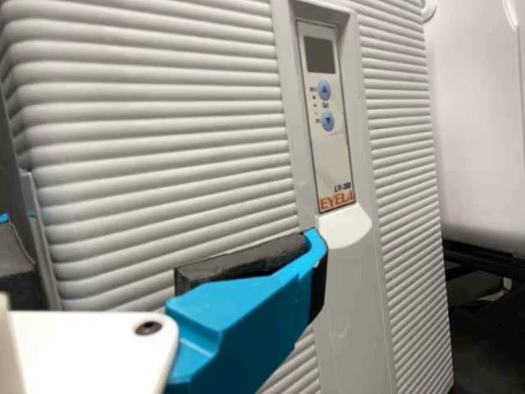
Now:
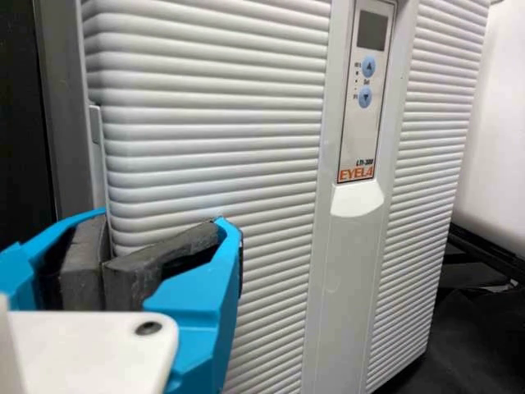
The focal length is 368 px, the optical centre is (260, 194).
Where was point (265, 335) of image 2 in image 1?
out of view
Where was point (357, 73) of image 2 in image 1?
[314, 97]
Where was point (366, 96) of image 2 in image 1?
[328, 119]
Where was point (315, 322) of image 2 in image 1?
[331, 377]
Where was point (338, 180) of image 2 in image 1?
[320, 211]
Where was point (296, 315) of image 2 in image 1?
[308, 375]
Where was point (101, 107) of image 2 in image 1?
[32, 171]
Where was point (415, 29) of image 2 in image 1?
[361, 50]
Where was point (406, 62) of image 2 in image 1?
[360, 82]
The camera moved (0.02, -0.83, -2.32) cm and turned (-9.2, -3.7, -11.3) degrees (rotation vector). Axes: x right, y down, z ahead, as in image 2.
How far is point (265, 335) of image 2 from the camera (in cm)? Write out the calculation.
In image 1: out of view, so can't triangulate
Estimated depth ≈ 23.7 cm
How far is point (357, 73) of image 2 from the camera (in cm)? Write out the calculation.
In image 1: (314, 97)
Lens distortion: small
Corrected for the turn = (314, 97) rotated by (9.2, 3.7, 11.3) degrees = (368, 45)
Shift in y = 45 - 73 = -28 px
Pixels from centre = 45 - 194 = -149 px
Depth = (focal length · move down - pixels from centre · move ahead) / shift = (368 · (-0.83) - (-149) · (-2.32)) / (-28) = (-305.44 - 345.68) / (-28) = -651.12 / (-28) = 23.3 cm
